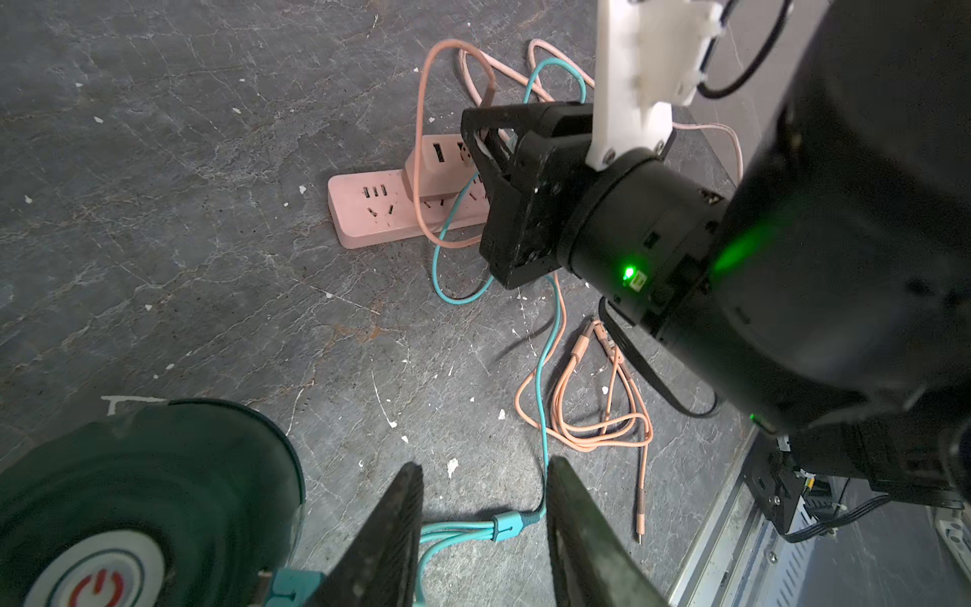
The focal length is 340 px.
[request] What depth does the camera see the pink power strip at?
1: 0.172 meters 2: 0.340 meters 3: 0.242 meters 4: 0.122 meters
[reply] 3
[request] how far should the hand go to the side and up or down to be in front of the pink power strip
1: left 0.082 meters, then up 0.033 meters 2: right 0.082 meters, then down 0.033 meters 3: left 0.082 meters, then down 0.033 meters 4: right 0.082 meters, then up 0.033 meters
[reply] 1
